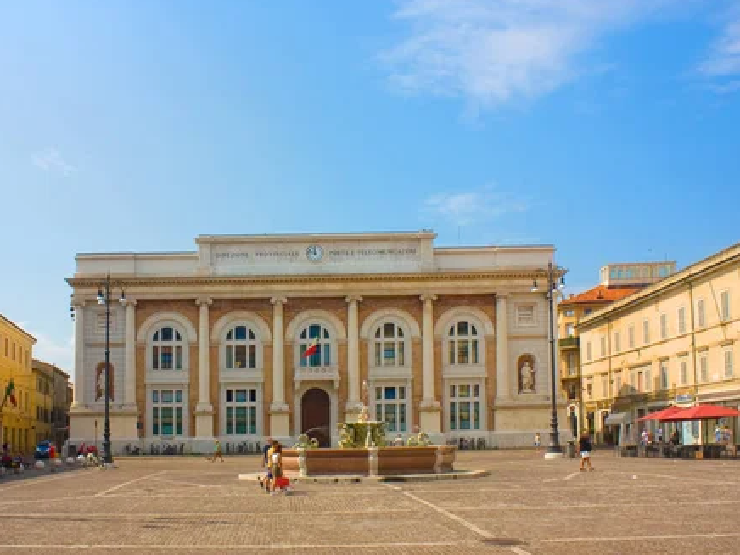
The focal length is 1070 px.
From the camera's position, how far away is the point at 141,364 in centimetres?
6827

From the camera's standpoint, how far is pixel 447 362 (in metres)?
69.0

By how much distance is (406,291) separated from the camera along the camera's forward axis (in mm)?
68644

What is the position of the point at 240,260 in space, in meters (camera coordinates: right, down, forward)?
(-8.49, -1.11, 69.56)

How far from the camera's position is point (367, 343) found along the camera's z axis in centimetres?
6901

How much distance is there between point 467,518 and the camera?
18.5 metres

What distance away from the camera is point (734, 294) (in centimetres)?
5445

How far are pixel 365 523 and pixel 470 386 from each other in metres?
51.7

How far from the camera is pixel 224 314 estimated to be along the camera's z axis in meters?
69.0

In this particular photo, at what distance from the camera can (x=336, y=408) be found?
68.6m

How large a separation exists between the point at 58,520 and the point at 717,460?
29.5 meters

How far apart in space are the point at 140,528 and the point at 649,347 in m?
54.7

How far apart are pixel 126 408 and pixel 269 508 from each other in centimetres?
4775

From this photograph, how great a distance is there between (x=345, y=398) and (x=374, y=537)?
52.7 metres

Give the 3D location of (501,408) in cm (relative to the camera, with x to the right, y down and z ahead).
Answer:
(833, 828, 6785)

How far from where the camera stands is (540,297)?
69.2m

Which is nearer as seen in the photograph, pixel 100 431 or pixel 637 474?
pixel 637 474

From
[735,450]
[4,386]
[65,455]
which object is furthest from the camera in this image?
[4,386]

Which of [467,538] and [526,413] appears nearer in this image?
[467,538]

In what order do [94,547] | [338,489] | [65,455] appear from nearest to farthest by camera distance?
[94,547]
[338,489]
[65,455]

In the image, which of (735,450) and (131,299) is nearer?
(735,450)

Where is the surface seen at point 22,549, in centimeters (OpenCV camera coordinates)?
(-487, 381, 1487)

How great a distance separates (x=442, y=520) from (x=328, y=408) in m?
51.3
